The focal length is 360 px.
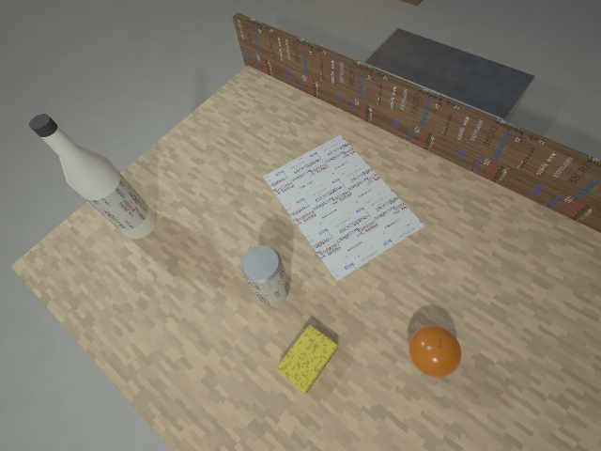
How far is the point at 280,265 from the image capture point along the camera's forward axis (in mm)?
575

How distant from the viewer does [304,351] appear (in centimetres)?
59.7

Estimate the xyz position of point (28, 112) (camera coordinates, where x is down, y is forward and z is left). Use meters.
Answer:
(-0.631, 2.016, 1.516)

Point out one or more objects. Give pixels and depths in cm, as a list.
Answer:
- can [266, 274]: 56.6 cm
- bottle [98, 181]: 60.8 cm
- sponge [307, 358]: 59.2 cm

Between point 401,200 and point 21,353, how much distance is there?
1.480 m

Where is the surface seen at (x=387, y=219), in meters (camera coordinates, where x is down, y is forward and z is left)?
(-0.012, 0.731, -0.176)

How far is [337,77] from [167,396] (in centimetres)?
72.4

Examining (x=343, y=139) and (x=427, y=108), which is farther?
(x=343, y=139)

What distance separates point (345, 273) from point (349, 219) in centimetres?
11.9

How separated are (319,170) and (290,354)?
40.1 centimetres

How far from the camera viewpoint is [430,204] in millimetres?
738

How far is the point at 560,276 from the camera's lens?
642 millimetres

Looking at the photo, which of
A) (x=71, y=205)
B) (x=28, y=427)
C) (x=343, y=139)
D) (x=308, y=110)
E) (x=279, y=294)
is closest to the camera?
(x=279, y=294)

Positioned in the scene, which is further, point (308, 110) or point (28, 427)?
point (28, 427)

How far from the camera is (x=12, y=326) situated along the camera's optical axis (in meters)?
1.401

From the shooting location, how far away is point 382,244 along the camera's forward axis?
27.75 inches

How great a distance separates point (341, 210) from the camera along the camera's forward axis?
751 mm

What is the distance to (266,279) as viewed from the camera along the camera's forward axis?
564 millimetres
